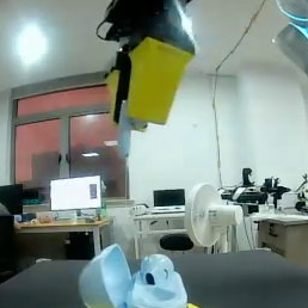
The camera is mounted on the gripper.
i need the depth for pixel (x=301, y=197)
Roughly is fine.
About 2.2 meters
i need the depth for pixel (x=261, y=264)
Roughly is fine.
About 0.5 meters
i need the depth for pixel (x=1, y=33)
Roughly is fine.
About 1.9 meters
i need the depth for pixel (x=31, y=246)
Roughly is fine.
About 2.4 meters
